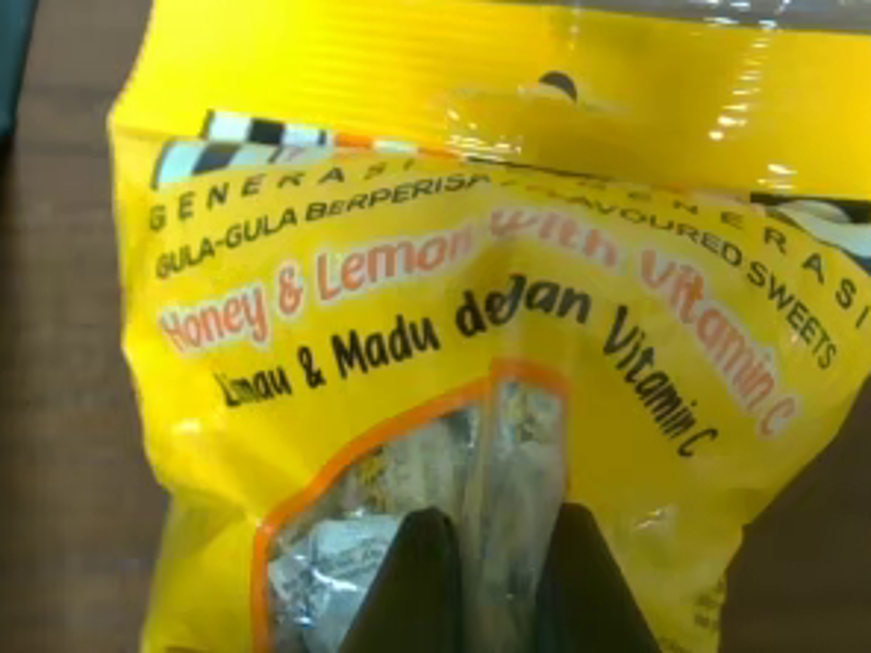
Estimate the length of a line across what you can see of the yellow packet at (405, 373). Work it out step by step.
Actual size ≈ 8.5 cm
Edges: (126, 358), (852, 399)
Size in the image = √((852 - 126)² + (399 - 358)²) = 727 px
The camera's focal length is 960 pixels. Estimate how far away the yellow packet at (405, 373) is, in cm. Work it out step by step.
Depth = focal length · actual size / size in the image = 960 · 8.5 / 727 = 11.2 cm
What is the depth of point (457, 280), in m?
0.102
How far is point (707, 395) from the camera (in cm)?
10.4
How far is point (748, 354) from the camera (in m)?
0.105
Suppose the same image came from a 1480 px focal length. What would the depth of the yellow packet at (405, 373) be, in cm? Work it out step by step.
Depth = focal length · actual size / size in the image = 1480 · 8.5 / 727 = 17.3 cm
